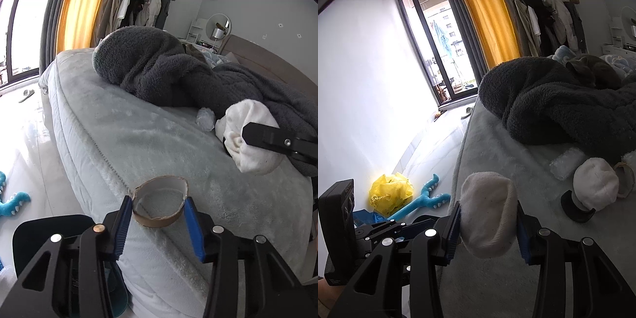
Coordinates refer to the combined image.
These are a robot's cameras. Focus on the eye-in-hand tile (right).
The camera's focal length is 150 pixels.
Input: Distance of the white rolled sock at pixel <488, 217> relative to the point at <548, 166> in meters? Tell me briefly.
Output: Roughly 0.192 m.
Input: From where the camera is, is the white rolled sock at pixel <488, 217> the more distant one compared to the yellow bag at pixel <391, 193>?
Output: Nope.
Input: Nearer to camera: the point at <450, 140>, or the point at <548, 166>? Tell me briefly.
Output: It's the point at <548, 166>.
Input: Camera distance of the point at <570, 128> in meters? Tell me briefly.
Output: About 0.210 m from the camera.
